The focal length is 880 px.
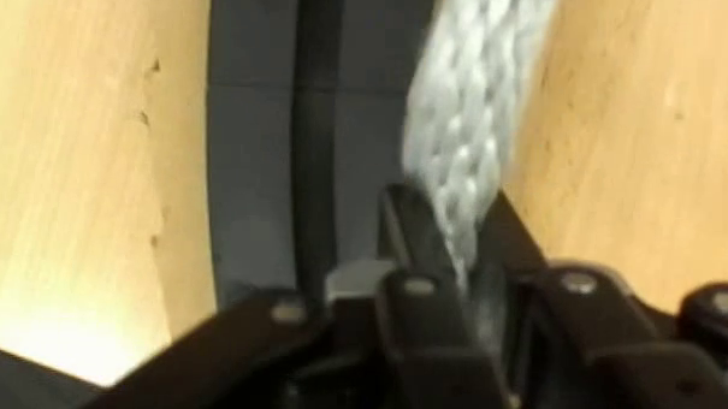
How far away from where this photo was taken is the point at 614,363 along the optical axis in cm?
10.4

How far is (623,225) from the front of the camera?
0.341m

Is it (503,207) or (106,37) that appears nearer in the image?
(503,207)

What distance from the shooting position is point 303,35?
0.264 meters

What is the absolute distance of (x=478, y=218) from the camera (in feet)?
0.535

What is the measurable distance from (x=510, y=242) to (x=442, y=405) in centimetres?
6.0

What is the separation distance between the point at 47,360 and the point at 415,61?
0.207 m

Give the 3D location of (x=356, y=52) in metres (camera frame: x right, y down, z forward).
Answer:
(-0.002, -0.045, 0.262)

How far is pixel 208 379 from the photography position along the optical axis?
4.03 inches

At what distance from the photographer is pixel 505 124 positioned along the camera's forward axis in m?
0.161

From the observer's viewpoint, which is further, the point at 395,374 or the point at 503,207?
the point at 503,207

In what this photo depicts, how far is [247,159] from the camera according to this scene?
0.267m

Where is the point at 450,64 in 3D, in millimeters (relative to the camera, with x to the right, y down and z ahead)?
(16, -26, 163)

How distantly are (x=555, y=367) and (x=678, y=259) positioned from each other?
0.761ft

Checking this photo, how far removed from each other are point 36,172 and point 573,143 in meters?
0.212

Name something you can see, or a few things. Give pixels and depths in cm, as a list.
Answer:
- black board (259, 78): 26.4 cm

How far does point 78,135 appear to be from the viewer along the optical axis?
0.348 m

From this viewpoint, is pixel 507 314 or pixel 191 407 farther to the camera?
pixel 507 314
